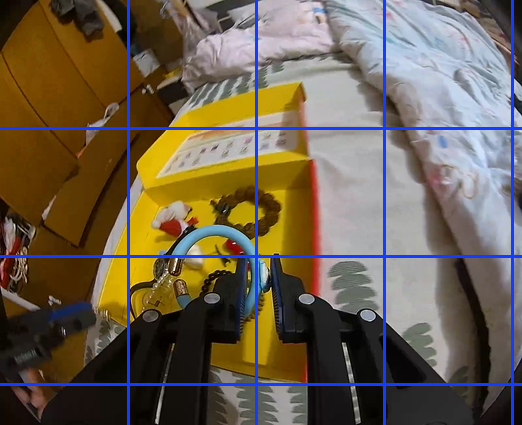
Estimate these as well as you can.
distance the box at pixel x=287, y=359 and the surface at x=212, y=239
That's roughly 19.4 cm.
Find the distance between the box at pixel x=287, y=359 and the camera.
Maybe 16.7 cm.
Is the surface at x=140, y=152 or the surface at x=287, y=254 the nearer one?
I'd say the surface at x=287, y=254.
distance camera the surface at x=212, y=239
Roughly 29.3 cm from the viewpoint.
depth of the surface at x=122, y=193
It's about 98.8 cm away.
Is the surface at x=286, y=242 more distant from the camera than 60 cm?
No
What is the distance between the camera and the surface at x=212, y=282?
About 24.7 cm from the camera.
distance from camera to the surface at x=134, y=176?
It's 107.7 cm away.
